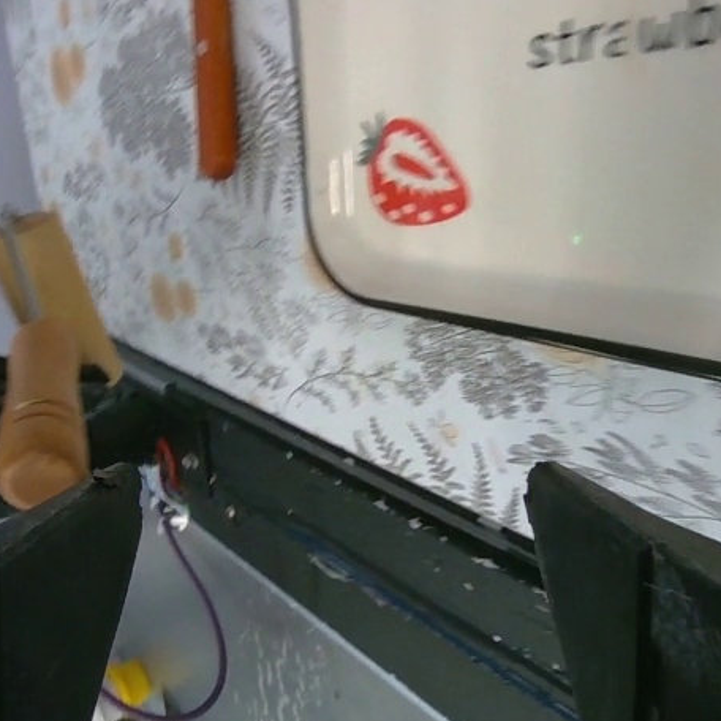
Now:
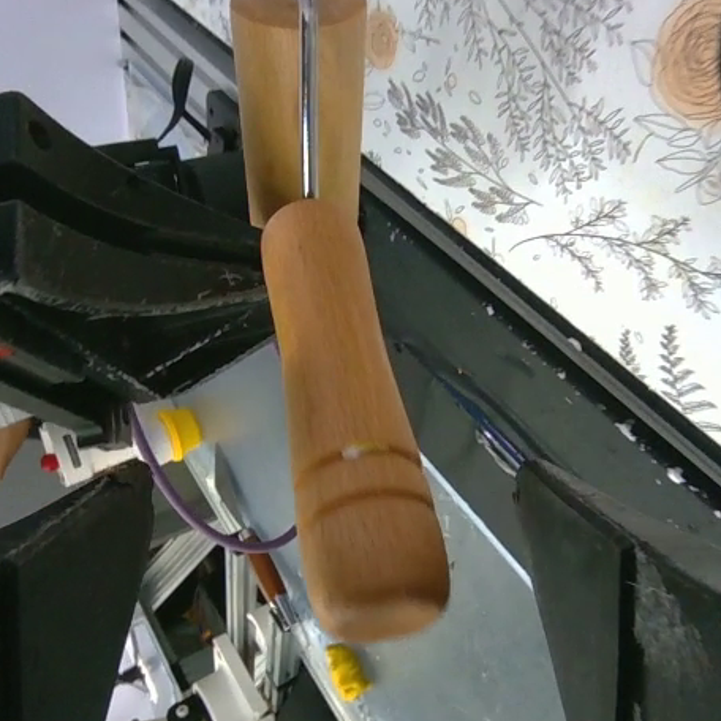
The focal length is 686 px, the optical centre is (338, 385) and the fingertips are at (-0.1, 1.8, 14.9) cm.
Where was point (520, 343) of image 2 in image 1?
[311, 471]
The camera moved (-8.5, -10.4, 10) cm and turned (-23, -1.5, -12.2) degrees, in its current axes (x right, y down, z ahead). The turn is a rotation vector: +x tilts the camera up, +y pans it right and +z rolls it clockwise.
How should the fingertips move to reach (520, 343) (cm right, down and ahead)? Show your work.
In image 1: (311, 471)
Lens distortion: small
Without the rotation = (311, 471) rotated by (23, 1.5, 12.2) degrees = (341, 186)
Shift in x = 341 - 520 = -179 px
Pixels from centre = 341 - 338 = 3 px
Depth = (focal length * move right - pixels from centre * move ahead) / shift = (686 * (-8.5) - 3 * 10) / (-179) = (-5831 - 30) / (-179) = -5861 / (-179) = 32.7 cm
Right of the camera = (x - centre x) * depth / focal length = (520 - 338) * 32.7 / 686 = 8.7 cm
Down from the camera = (y - centre y) * depth / focal length = (343 - 385) * 32.7 / 686 = -2.0 cm
From the fingertips = (right, down, depth) - fingertips = (8.7, -2.0, 32.7) - (-0.1, 1.8, 14.9) = (8.8, -3.8, 17.8) cm
Between the fingers? no
